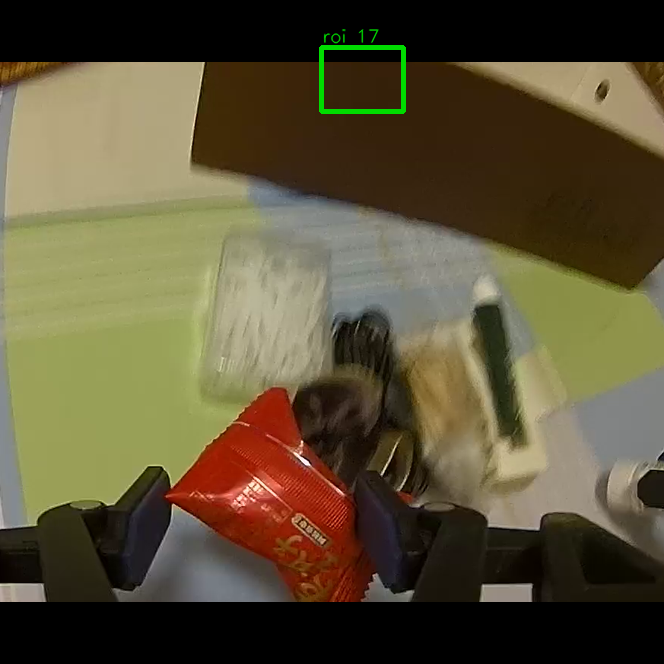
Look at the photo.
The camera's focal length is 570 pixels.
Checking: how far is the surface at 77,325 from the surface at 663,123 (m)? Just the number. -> 0.443
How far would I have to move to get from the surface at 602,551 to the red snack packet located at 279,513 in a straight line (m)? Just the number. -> 0.085
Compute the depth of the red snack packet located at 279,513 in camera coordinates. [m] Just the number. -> 0.143
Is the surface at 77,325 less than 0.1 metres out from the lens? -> No.
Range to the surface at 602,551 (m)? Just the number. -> 0.084
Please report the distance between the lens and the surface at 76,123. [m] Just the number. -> 0.326
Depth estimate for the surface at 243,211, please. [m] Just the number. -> 0.324
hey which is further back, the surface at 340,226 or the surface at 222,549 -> surface at 340,226
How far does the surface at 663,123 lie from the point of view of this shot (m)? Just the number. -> 0.378
